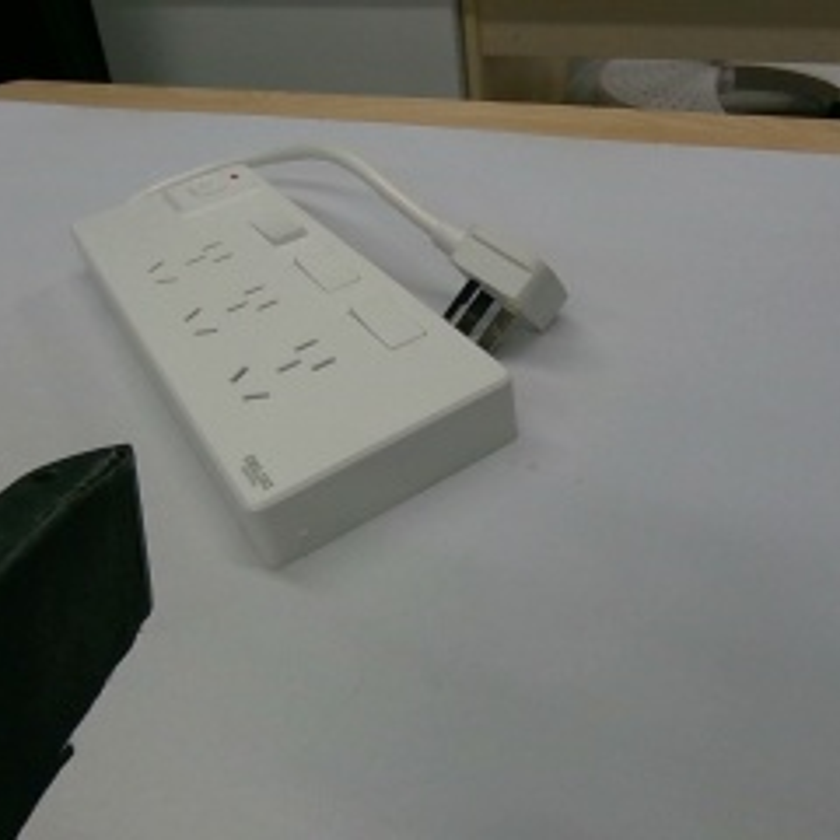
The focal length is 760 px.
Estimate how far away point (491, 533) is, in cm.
21.2
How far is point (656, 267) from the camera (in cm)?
30.2
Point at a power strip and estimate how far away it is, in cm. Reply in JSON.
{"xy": [274, 351], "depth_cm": 24.5}
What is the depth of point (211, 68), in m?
1.668
